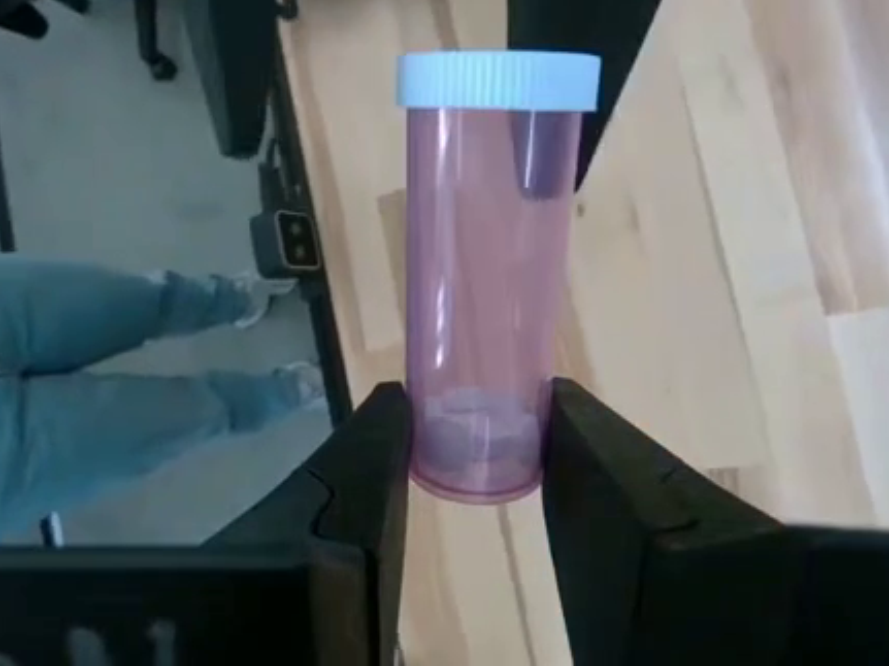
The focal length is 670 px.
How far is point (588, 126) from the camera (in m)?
0.099
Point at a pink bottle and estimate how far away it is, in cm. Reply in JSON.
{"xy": [498, 106], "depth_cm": 8.1}
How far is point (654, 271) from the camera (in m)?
0.421
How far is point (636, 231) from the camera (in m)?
0.425
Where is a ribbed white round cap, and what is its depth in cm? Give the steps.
Location: (465, 79)
Edge pixels: (399, 81), (597, 81)
Apparent span = 597 - 399 = 198 px
Real span: about 2.5 cm
Distance = focal length * real span / apparent span = 670 * 2.5 / 198 = 8.5 cm
